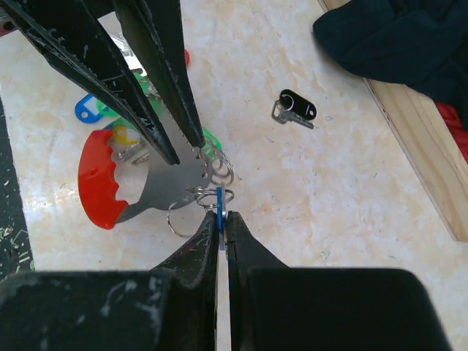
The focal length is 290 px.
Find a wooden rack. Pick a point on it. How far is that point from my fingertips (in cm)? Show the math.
Where the fingertips would meet: at (226, 216), depth ≈ 14.9 cm
Wooden rack: at (420, 131), depth ≈ 33.0 cm
Ahead = object depth - fingertip depth = 33.0 - 14.9 = 18.1 cm
Right of the fingertips ≈ 22.0 cm
Down from the fingertips ≈ -7.4 cm
Straight-line distance = √(ahead² + right² + down²) = √(18.1² + 22.0² + (-7.4)²) = 29.4 cm
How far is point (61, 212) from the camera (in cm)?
23.6
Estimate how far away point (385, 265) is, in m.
0.338
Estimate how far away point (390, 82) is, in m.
0.307
